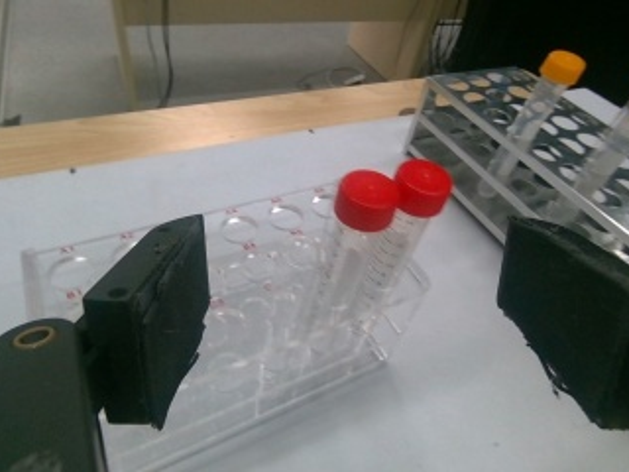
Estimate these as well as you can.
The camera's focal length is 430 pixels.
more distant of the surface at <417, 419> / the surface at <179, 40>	surface at <179, 40>
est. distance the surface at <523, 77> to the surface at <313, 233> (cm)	27.2
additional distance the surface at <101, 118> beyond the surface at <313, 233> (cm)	19.1
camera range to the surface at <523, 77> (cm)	36.2
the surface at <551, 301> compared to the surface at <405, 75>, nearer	surface at <551, 301>
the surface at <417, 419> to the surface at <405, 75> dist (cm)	182.5
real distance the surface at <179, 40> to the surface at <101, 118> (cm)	194.3
